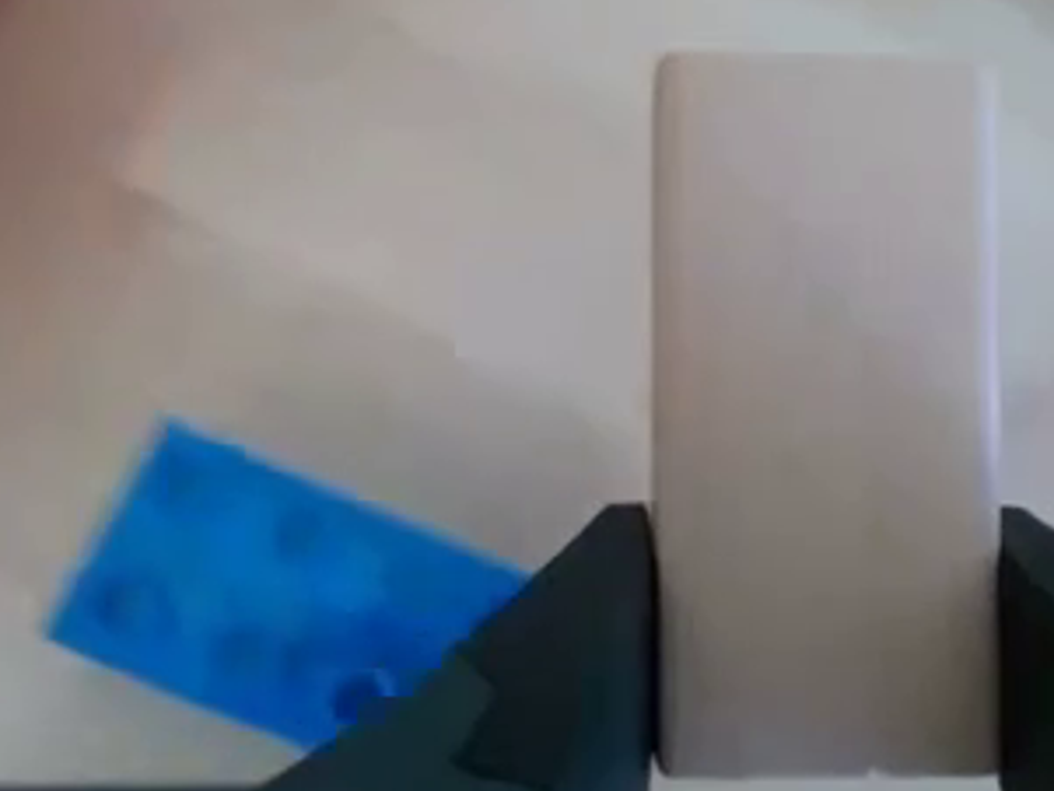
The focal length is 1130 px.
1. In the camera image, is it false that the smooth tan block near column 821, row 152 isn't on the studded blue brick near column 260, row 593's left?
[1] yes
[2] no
2
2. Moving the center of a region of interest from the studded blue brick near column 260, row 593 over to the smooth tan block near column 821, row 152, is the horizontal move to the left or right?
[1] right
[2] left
1
